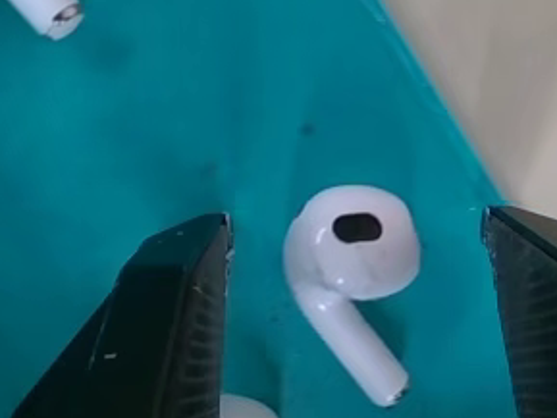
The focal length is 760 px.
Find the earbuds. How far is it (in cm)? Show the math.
Pixel: (351, 255)
Opposite edges: (351, 185), (351, 376)
Size in the image = 376 - 185 = 191 px
Real size ≈ 2.9 cm
Depth = focal length · real size / size in the image = 760 · 2.9 / 191 = 11.5 cm
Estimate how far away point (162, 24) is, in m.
0.112
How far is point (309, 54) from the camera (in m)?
0.116
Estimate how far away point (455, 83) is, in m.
0.123
